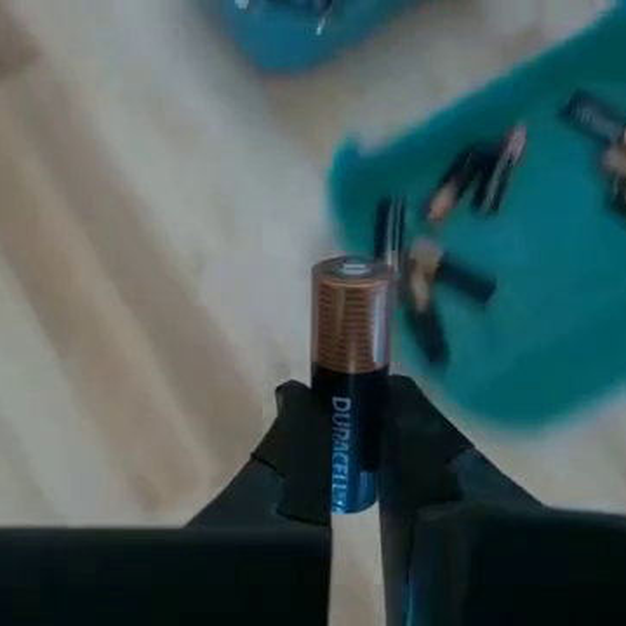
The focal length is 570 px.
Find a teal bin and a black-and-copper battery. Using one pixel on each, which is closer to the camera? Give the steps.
Teal bin: pixel (607, 301), depth ≈ 29.3 cm
Black-and-copper battery: pixel (353, 287), depth ≈ 9.2 cm
Comparison: 9.2 < 29.3
Closer to the camera: black-and-copper battery
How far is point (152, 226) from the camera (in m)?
0.32
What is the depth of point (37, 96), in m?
0.33
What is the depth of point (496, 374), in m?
0.29
